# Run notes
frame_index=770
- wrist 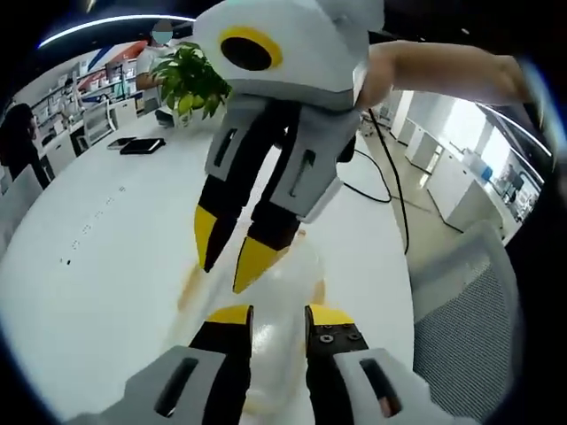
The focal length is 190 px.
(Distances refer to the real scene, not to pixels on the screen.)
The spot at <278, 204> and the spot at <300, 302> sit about 16.2 cm from each other.
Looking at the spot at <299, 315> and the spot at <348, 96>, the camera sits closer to the spot at <348, 96>.
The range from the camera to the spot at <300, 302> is 21.5 cm.
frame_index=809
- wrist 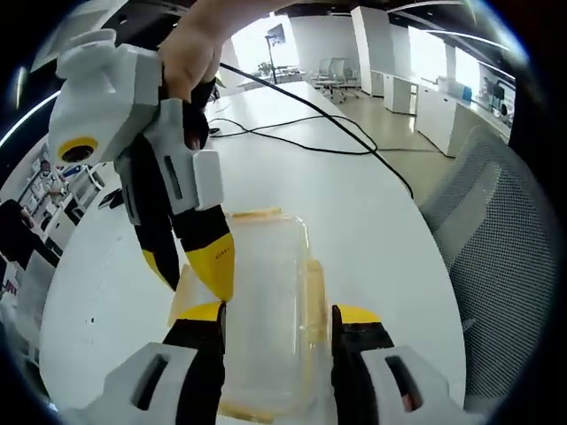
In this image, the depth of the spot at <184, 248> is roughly 10.4 cm.
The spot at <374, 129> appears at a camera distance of 222.7 cm.
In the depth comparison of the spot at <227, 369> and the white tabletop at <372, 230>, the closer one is the spot at <227, 369>.
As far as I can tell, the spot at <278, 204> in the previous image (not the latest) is 9.9 cm from the camera.
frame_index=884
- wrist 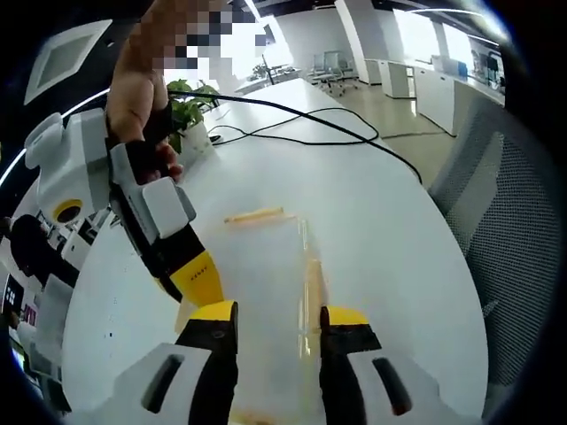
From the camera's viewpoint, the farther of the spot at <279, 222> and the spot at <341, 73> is the spot at <341, 73>.
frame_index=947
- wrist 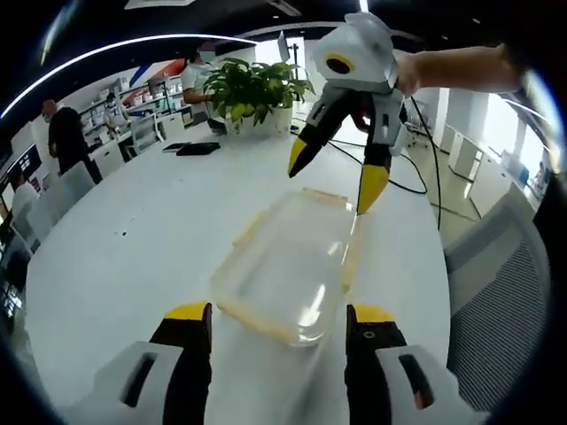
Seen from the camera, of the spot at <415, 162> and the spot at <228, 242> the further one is the spot at <415, 162>.
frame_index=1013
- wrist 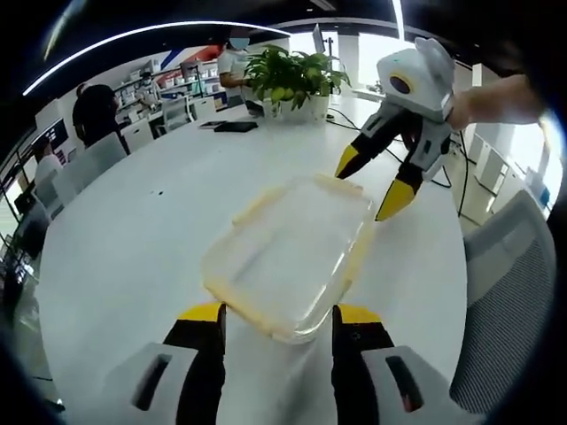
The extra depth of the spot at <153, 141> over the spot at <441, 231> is 48.4 cm.
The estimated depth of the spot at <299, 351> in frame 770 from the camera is 17.1 cm.
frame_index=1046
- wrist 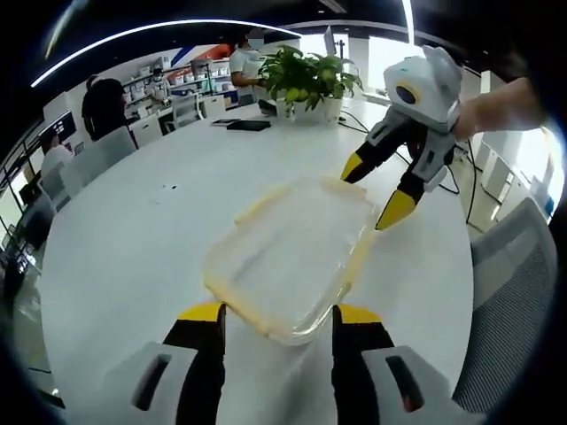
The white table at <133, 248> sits 23.9 cm from the camera.
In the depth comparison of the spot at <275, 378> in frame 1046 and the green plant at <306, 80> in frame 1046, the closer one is the spot at <275, 378> in frame 1046.
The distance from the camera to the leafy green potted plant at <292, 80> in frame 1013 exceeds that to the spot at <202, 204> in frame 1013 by 20.7 cm.
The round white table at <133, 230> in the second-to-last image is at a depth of 27.3 cm.
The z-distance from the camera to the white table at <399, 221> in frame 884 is 20.5 cm.
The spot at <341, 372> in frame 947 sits 13.5 cm from the camera.
